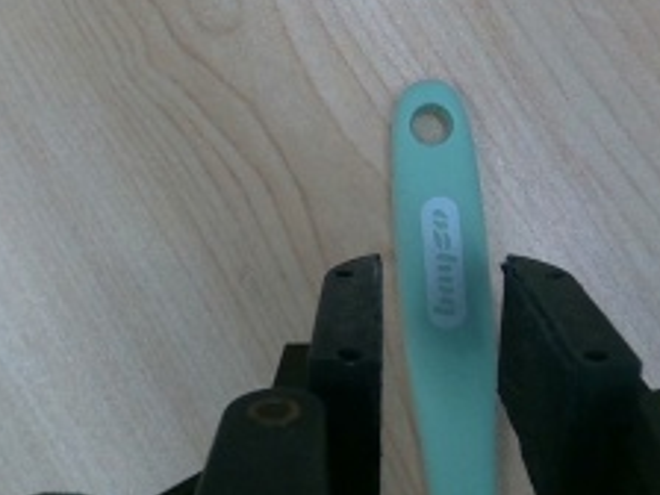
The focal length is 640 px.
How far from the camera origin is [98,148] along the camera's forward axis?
134mm

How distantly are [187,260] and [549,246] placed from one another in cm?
7.3

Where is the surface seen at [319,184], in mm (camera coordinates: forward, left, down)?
(129, 2, -13)

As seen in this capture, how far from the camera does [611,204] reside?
123mm

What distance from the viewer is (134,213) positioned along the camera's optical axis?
0.133 meters

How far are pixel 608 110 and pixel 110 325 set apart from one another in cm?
10.9

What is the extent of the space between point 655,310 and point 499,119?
50 mm

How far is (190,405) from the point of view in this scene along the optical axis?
133 millimetres

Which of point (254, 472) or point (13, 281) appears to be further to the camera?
point (13, 281)

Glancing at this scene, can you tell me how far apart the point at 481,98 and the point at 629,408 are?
0.074 meters

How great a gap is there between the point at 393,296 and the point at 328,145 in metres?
0.033

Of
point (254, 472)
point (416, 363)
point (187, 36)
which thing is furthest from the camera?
point (187, 36)

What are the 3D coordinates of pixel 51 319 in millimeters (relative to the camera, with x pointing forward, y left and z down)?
(136, 56, 15)

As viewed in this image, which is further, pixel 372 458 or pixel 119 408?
pixel 119 408

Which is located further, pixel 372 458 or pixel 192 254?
pixel 192 254

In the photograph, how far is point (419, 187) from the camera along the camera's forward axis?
0.403ft

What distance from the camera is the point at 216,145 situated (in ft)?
0.431

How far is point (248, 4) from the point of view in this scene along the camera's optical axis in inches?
5.12

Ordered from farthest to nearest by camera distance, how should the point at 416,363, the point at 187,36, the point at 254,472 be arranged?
the point at 187,36, the point at 416,363, the point at 254,472

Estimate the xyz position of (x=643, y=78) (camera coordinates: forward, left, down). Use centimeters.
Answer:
(12.2, -6.2, -3.4)

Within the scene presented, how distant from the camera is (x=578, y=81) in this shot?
123 millimetres

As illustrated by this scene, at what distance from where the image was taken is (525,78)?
12.5cm

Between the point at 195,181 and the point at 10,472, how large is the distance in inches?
2.85
